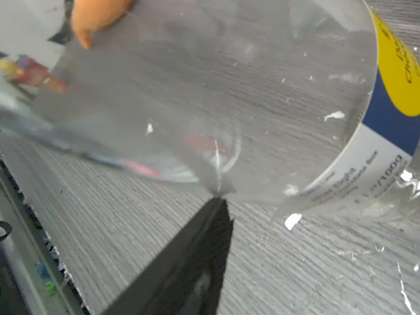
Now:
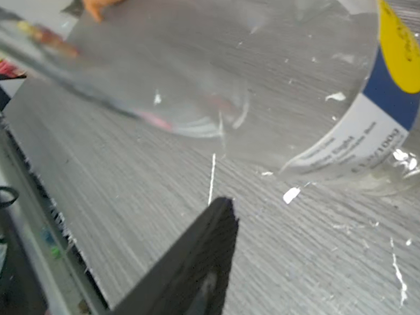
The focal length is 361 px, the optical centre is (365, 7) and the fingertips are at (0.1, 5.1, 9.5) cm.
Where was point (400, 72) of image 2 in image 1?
[401, 95]
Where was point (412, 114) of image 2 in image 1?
[414, 137]
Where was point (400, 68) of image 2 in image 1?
[400, 91]
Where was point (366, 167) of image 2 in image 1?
[369, 197]
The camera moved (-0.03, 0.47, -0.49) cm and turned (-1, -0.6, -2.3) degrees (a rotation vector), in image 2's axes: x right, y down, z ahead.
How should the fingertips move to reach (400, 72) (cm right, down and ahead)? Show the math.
Match in image 1: (401, 95)
Lens distortion: small
Without the rotation = (401, 95) rotated by (1, 0.6, 2.3) degrees = (401, 90)
Shift in y = 90 - 72 = 18 px
Pixels from centre = 90 - 7 = 83 px
Depth = (focal length * move down - pixels from centre * move ahead) / shift = (361 * 0.47 - 83 * (-0.49)) / 18 = (169.67 - (-40.67)) / 18 = 210.34 / 18 = 11.7 cm
Right of the camera = (x - centre x) * depth / focal length = (400 - 365) * 11.7 / 361 = 1.1 cm
Down from the camera = (y - centre y) * depth / focal length = (72 - 7) * 11.7 / 361 = 2.1 cm
Offset = (right, down, depth) - fingertips = (1.1, 2.1, 11.7) - (0.1, 5.1, 9.5) = (1.0, -3.0, 2.2) cm
Would closing now pinch that exact spot? no
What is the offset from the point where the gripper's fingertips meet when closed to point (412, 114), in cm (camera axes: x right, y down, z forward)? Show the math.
Match in image 1: (414, 137)
Lens distortion: small
Without the rotation = (414, 137) rotated by (1, 0.6, 2.3) degrees = (412, 132)
Shift in y = 132 - 114 = 18 px
Pixels from centre = 132 - 7 = 125 px
Depth = (focal length * move down - pixels from centre * move ahead) / shift = (361 * 0.47 - 125 * (-0.49)) / 18 = (169.67 - (-61.25)) / 18 = 230.92 / 18 = 12.8 cm
Right of the camera: about 1.6 cm
Down from the camera: about 3.5 cm
Offset = (right, down, depth) - fingertips = (1.6, 3.5, 12.8) - (0.1, 5.1, 9.5) = (1.5, -1.6, 3.3) cm
Would closing now pinch that exact spot? no
